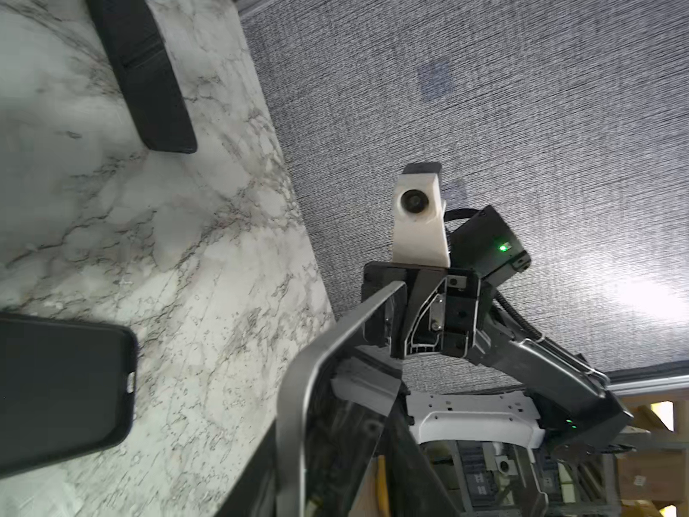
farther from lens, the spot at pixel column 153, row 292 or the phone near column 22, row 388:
the spot at pixel column 153, row 292
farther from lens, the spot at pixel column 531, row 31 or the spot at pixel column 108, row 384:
the spot at pixel column 531, row 31
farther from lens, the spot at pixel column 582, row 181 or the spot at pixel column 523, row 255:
the spot at pixel column 582, row 181
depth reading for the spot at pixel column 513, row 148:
25.0 inches
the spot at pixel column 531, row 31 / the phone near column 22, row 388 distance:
32.8 inches
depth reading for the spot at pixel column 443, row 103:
24.8 inches
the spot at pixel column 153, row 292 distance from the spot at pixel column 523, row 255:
13.6 inches
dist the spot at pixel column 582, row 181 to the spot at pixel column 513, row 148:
6.2 inches
